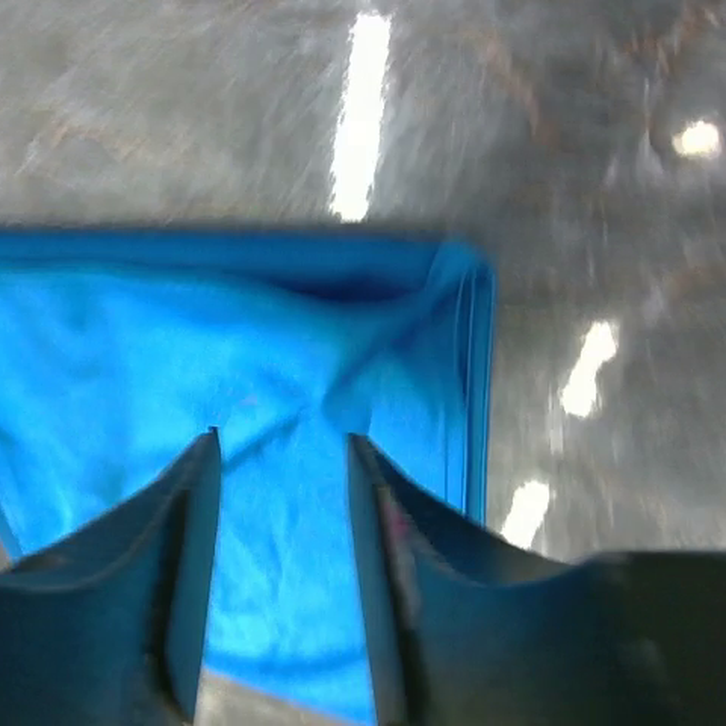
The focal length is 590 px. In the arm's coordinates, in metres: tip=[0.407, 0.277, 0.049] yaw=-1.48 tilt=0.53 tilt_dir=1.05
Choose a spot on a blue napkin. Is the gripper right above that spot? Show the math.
Blue napkin: at (70, 356)
Going straight down, the gripper lands at: (329, 384)
Error right in the image ≈ -0.109 m
Error up in the image ≈ -0.021 m, ignoring height (the point only appears above the landing spot because of the viewpoint)
Image right, in the arm's axes = (cos(yaw), sin(yaw)) = (cos(-1.48), sin(-1.48)) = (0.091, -0.996)
Image up, in the arm's axes = (-sin(yaw), cos(yaw)) = (0.996, 0.091)
Move = error right × image right + error up × image up = -0.109 × (0.091, -0.996) + (-0.021) × (0.996, 0.091) = (-0.031, 0.107) m
New position = tip + move = (0.407, 0.277) + (-0.031, 0.107) = (0.376, 0.384) m
Length of the move = √((-0.031)² + 0.107²) = 0.111 m
Lined up (within 0.02 m)? 0.111 ≥ 0.02, so no
